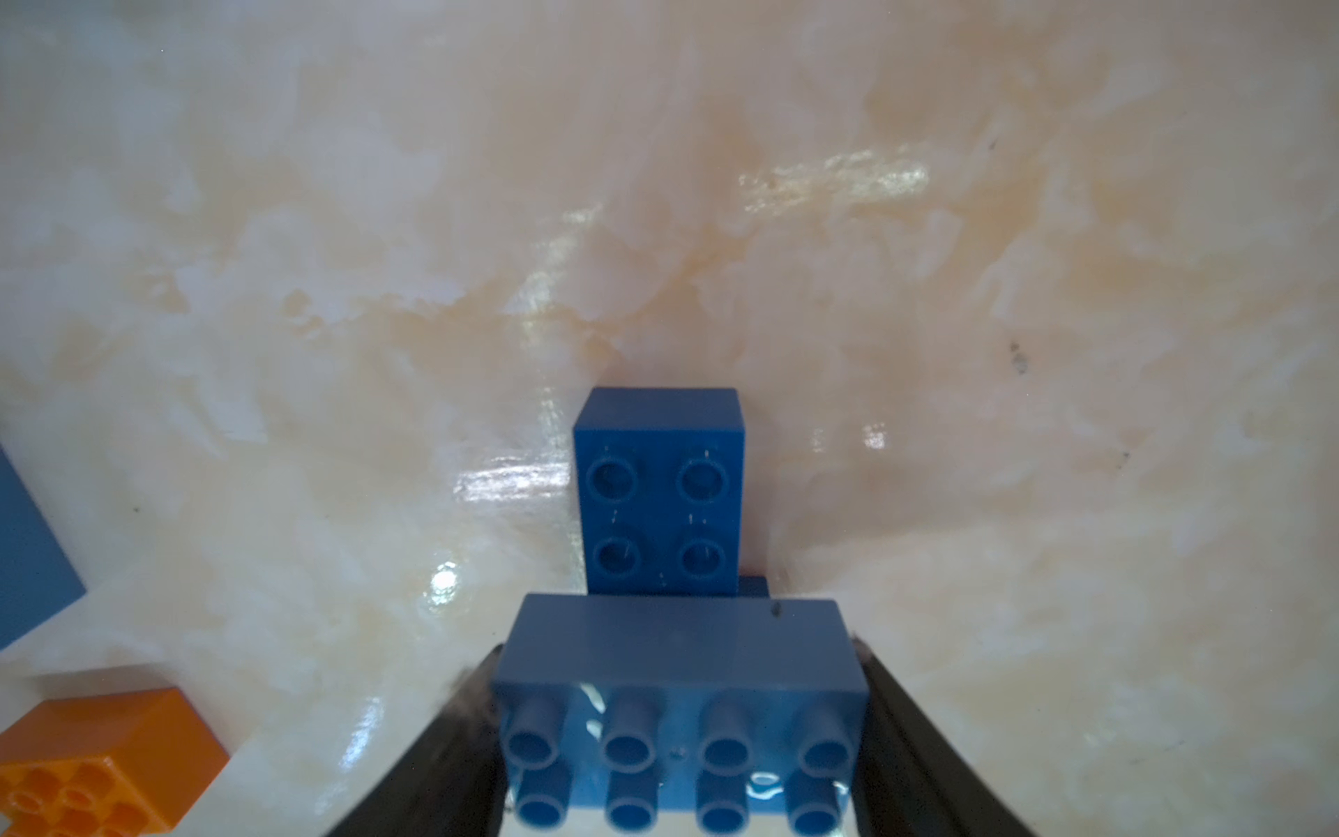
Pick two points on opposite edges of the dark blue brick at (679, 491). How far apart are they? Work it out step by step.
Real size ≈ 2.9 cm
Endpoints: (578, 490), (741, 492)
Apparent size = √((741 − 578)² + (492 − 490)²) = 163 px
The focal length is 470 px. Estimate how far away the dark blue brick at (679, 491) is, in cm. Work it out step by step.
Distance from the camera = focal length × real size ÷ apparent size = 470 × 2.9 ÷ 163 = 8.4 cm
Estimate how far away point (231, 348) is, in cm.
9.6
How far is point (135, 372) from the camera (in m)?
0.099
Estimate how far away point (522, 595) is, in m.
0.118
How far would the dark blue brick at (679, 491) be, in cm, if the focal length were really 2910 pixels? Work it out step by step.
Distance from the camera = focal length × real size ÷ apparent size = 2910 × 2.9 ÷ 163 = 51.8 cm
